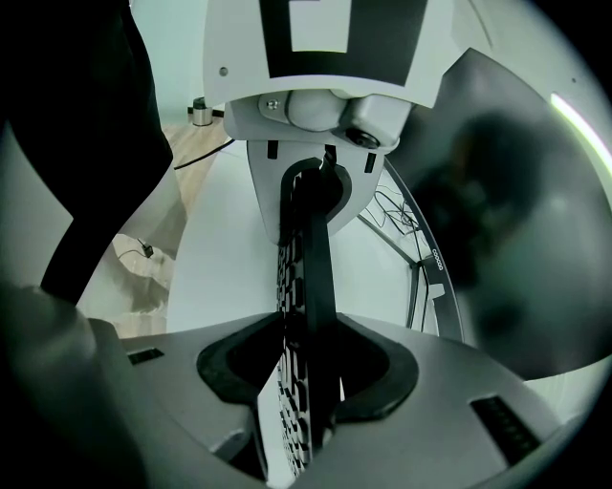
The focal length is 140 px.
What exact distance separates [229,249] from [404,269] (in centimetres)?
39.7

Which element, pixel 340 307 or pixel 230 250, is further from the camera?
pixel 340 307

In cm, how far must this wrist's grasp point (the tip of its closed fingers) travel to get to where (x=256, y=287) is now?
9.2

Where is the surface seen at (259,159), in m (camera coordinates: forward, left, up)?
(0.081, 0.031, 0.053)

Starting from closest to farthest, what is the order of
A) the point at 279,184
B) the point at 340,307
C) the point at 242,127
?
the point at 242,127, the point at 279,184, the point at 340,307

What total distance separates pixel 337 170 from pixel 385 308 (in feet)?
0.933

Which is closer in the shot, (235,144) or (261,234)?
(261,234)

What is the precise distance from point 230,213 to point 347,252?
0.214 meters

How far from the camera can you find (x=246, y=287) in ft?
0.558

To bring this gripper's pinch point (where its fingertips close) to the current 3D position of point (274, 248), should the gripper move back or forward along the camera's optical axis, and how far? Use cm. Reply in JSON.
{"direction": "forward", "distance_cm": 10.1}

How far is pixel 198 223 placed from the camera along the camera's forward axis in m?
0.170

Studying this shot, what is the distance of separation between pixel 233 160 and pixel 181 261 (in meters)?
0.204

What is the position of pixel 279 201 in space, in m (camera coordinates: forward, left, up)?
(0.106, 0.022, 0.031)

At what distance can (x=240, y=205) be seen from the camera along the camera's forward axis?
0.209 m

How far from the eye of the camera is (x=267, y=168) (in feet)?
0.282

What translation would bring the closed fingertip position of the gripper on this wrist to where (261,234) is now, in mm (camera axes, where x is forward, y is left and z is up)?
(101, 63, 65)

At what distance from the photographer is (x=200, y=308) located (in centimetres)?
13.5

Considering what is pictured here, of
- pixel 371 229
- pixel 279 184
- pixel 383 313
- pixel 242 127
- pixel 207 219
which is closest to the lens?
pixel 242 127

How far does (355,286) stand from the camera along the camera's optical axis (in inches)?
9.76

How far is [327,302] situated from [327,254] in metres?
0.033

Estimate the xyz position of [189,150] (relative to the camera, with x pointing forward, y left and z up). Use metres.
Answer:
(1.138, 1.297, 1.005)

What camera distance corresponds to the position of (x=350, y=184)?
10.0cm

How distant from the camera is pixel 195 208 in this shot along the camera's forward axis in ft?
0.573

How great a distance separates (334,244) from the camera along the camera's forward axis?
26.5 cm

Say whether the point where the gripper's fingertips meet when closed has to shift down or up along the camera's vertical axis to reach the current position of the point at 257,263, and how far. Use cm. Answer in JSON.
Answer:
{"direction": "up", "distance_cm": 2.5}

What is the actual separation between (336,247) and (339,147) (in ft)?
0.651

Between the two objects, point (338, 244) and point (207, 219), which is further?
point (338, 244)
